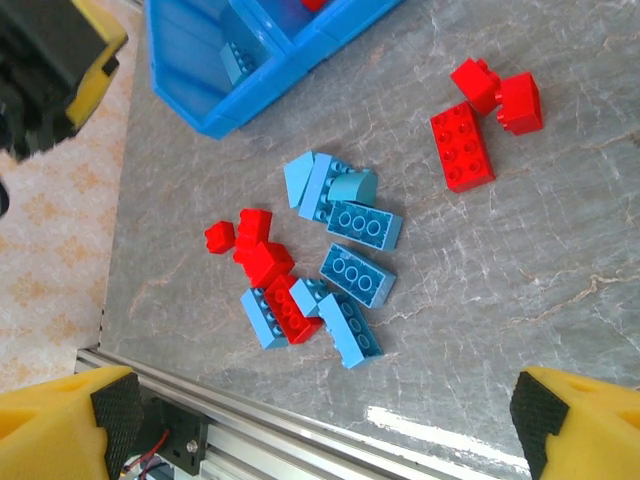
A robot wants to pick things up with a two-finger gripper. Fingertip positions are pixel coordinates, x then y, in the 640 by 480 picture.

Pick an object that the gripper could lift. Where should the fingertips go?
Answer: [[498, 148], [546, 69]]

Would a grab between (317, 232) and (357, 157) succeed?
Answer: Yes

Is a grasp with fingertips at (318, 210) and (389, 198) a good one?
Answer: No

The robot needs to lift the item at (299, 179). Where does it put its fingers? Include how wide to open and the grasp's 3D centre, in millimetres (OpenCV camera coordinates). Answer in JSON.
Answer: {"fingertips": [[328, 236], [356, 157]], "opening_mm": 80, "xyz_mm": [18, -38, 379]}

